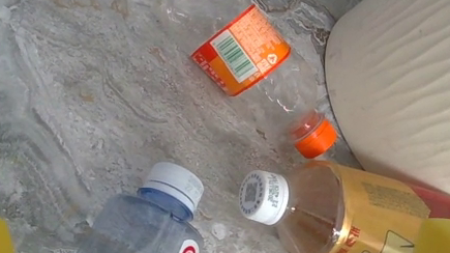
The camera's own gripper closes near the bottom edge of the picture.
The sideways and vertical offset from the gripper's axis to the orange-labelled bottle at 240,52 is 1.8 cm right and 2.0 cm down.
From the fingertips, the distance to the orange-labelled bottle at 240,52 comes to 18.0 cm.
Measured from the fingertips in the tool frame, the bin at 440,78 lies 15.1 cm right, 3.7 cm down and 17.6 cm forward.
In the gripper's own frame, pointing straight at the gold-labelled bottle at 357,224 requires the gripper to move down.
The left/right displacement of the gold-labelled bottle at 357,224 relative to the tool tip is 8.6 cm right.
